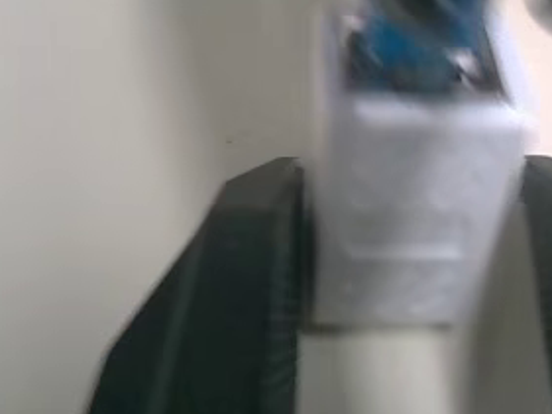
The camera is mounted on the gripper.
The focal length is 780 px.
Measured from the camera, the surface at <209, 44> sits behind the surface at <509, 159> by 3.7 cm.
Measured from the camera, the surface at <224, 69> sits behind the surface at <509, 116> by 3.8 cm.
The vector from the surface at <509, 159> to the surface at <509, 116> has a length of 0.5 cm.
The scene depth at the surface at <499, 101> is 7.8 cm.
The range from the camera to the surface at <386, 216> is 8.7 cm.
